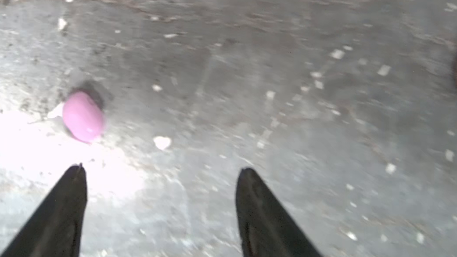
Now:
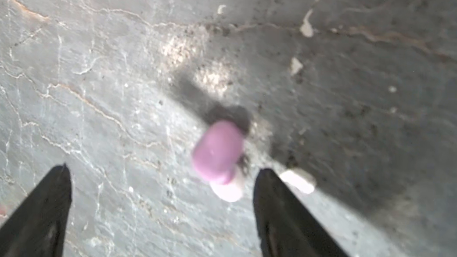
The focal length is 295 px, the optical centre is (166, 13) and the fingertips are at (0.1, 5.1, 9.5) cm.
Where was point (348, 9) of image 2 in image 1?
out of view
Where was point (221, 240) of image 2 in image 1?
[1, 196]
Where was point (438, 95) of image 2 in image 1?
[137, 31]
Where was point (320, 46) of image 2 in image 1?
[77, 8]
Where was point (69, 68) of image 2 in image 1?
out of view
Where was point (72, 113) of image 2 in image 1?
out of view
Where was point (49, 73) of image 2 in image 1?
out of view
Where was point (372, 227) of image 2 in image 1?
[112, 126]
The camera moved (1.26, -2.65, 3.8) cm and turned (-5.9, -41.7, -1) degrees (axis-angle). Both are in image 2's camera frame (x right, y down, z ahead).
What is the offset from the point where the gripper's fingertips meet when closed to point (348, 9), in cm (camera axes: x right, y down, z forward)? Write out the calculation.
In image 1: out of view, so can't triangulate
Estimated depth ≈ 8.8 cm
Right of the camera = (x - centre x) * depth / focal length = (348 - 166) * 8.8 / 295 = 5.4 cm
Down from the camera = (y - centre y) * depth / focal length = (9 - 13) * 8.8 / 295 = -0.1 cm
Offset = (right, down, depth) - fingertips = (5.4, -0.1, 8.8) - (0.1, 5.1, 9.5) = (5.3, -5.2, -0.7) cm
Between the fingers? no
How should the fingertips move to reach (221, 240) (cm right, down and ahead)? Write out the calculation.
In image 1: (1, 196)
Lens distortion: small
Without the rotation = (1, 196) rotated by (5.9, 41.7, 1) degrees = (231, 139)
Shift in y = 139 - 240 = -101 px
Pixels from centre = 139 - 13 = 126 px
Depth = (focal length * move down - pixels from centre * move ahead) / shift = (295 * (-2.65) - 126 * 3.8) / (-101) = (-781.75 - 478.8) / (-101) = -1260.55 / (-101) = 12.5 cm
Right of the camera ≈ 2.3 cm
Down from the camera ≈ 9.0 cm
Offset = (right, down, depth) - fingertips = (2.3, 9.0, 12.5) - (0.1, 5.1, 9.5) = (2.2, 3.9, 3.0) cm
Between the fingers? no
